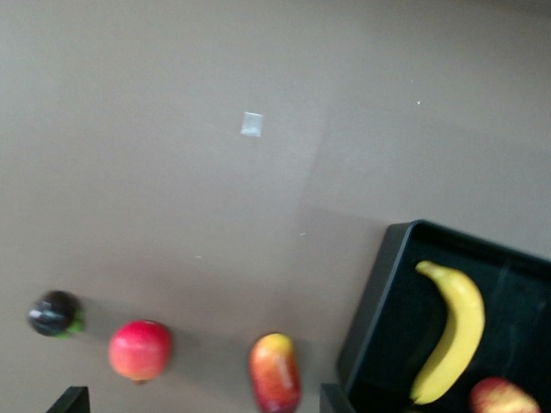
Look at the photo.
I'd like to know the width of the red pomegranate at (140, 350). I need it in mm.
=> Around 83mm.
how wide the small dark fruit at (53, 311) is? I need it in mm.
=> Around 71mm.
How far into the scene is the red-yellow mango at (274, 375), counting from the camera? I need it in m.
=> Around 0.506m.
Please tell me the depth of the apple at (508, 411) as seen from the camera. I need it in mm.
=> Around 477mm.
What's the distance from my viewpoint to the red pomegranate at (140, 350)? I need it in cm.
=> Around 49.7cm.
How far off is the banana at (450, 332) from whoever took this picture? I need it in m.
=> Around 0.510m.
